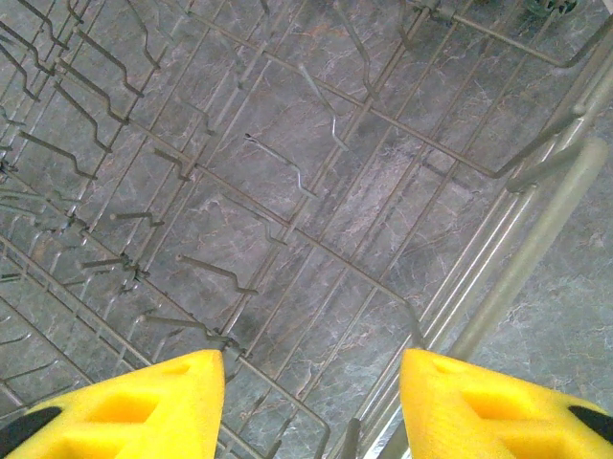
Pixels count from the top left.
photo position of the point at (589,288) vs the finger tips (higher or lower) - Higher.
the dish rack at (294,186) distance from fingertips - 24.7 centimetres.
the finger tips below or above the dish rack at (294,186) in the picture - Below.
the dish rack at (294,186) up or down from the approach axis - Down.
